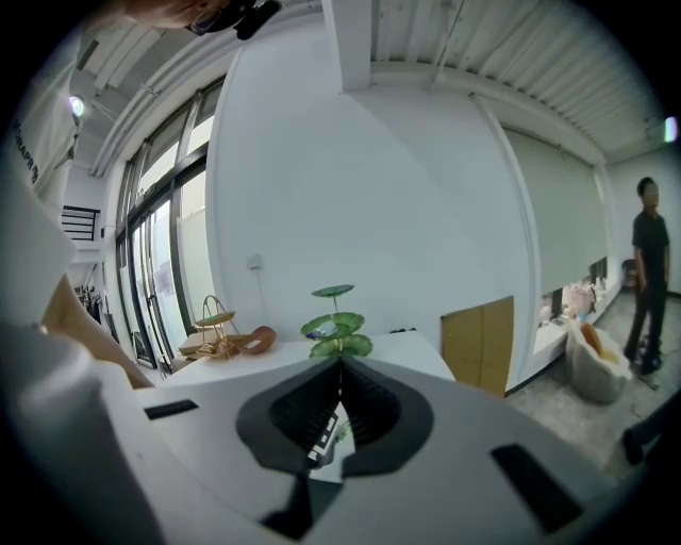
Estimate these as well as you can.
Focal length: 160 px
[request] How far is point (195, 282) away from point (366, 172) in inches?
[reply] 76
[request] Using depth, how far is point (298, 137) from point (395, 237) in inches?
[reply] 36
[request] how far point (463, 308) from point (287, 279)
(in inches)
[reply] 43
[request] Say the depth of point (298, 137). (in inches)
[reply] 33
